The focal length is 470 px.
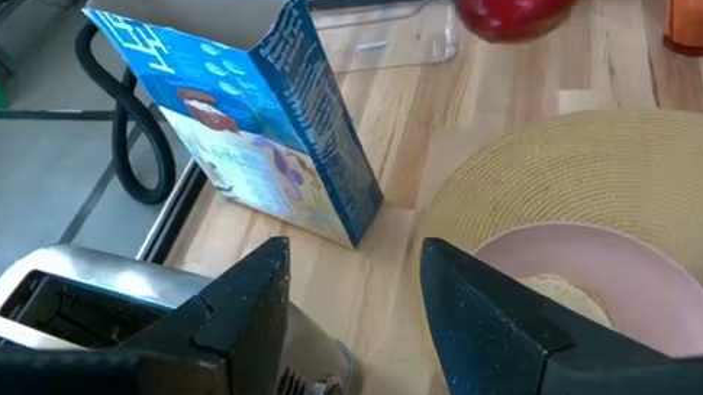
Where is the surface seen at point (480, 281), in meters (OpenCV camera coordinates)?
(0.022, 0.014, 0.083)

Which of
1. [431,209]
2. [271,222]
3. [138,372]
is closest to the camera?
[138,372]

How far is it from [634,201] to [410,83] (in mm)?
296

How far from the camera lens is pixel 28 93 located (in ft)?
9.389

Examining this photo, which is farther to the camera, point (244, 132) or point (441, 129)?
point (441, 129)

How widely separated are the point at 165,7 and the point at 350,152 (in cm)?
19.3

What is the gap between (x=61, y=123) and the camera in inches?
99.78

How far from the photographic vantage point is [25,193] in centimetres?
224.5

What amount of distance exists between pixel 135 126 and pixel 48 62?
150.6 cm

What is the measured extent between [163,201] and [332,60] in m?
1.481

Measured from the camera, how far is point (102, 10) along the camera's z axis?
36.4cm

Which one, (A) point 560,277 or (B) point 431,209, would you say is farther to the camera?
(B) point 431,209

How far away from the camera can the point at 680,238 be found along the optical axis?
420mm

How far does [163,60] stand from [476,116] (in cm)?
35.7

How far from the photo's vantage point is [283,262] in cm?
9.3

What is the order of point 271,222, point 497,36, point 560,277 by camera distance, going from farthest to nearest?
1. point 271,222
2. point 560,277
3. point 497,36

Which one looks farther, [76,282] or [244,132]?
[244,132]

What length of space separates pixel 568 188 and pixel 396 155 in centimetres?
18.5

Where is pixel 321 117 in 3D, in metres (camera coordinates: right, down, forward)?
(-0.023, -0.060, 0.352)

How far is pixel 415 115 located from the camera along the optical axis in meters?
0.587

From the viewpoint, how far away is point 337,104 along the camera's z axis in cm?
37.4

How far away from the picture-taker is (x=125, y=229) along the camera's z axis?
1911 mm

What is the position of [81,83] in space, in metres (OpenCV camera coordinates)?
(-1.669, -0.708, 2.754)
